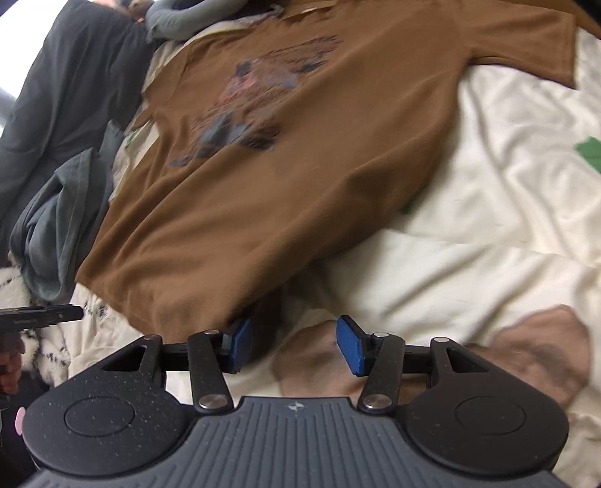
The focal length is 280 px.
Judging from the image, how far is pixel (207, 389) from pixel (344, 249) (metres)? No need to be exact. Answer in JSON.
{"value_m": 0.16}
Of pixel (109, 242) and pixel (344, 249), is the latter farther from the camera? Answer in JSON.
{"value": false}
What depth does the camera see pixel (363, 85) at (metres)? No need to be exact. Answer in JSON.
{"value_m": 0.27}
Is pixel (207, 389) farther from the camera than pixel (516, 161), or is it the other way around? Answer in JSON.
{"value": "pixel (516, 161)"}
